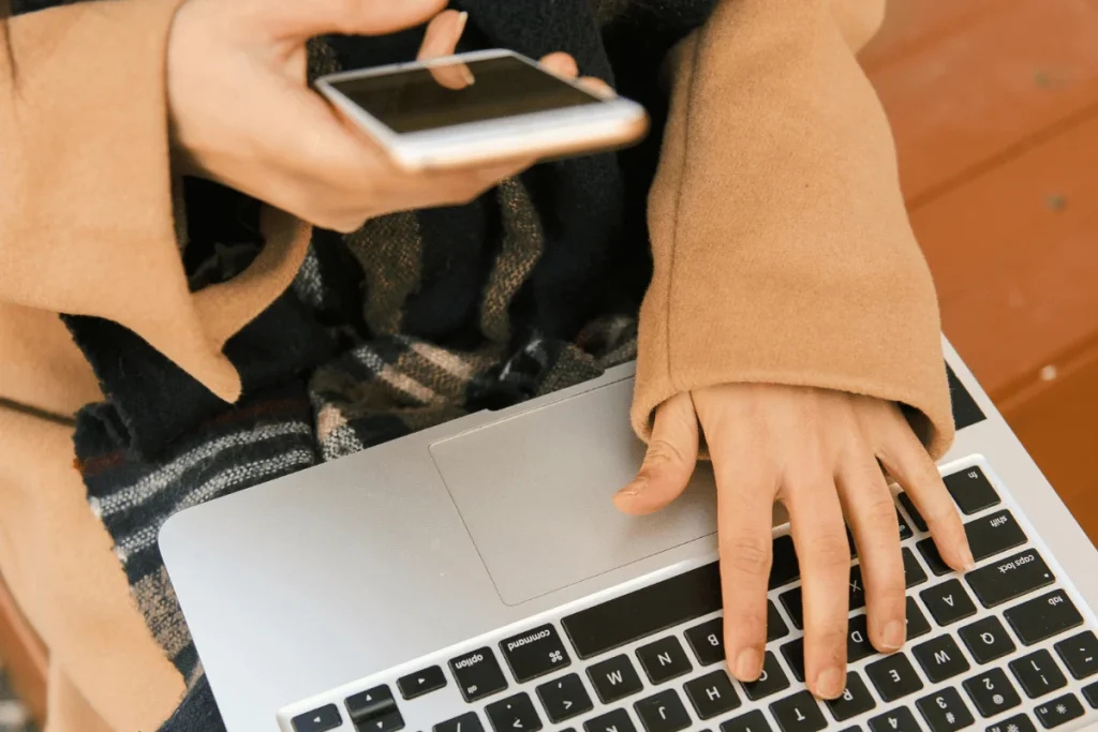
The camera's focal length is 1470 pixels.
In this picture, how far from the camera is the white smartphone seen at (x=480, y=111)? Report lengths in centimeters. roughly 52.1 cm
